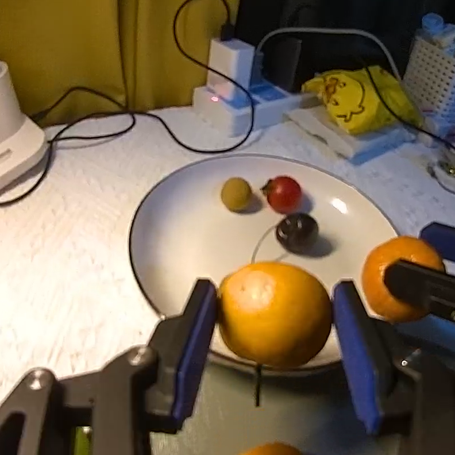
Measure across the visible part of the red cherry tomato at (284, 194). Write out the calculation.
Real size: about 2.7 cm
Endpoints: (268, 203), (300, 187)
Apparent size = sqrt((300 - 268)^2 + (203 - 187)^2) = 36 px
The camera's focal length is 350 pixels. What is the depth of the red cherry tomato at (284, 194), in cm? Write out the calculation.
Depth = focal length * real size / apparent size = 350 * 2.7 / 36 = 26.3 cm
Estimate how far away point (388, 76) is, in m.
0.406
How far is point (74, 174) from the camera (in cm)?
26.2
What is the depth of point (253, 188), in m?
0.273
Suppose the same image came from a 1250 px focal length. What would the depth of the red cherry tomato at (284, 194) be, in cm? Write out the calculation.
Depth = focal length * real size / apparent size = 1250 * 2.7 / 36 = 93.8 cm
